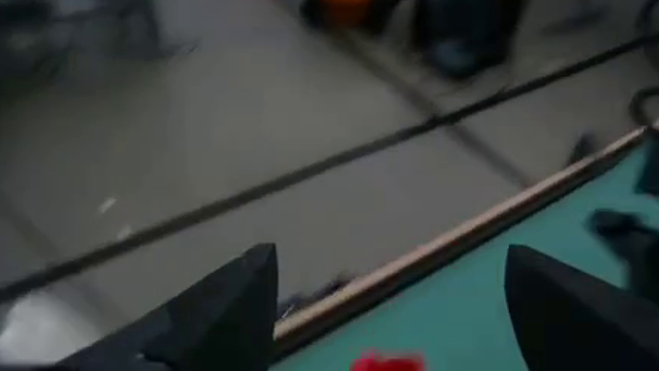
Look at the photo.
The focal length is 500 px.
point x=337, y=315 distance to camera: 0.56 meters.
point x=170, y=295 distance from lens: 1.65 meters.
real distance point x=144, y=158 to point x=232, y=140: 0.38 meters.
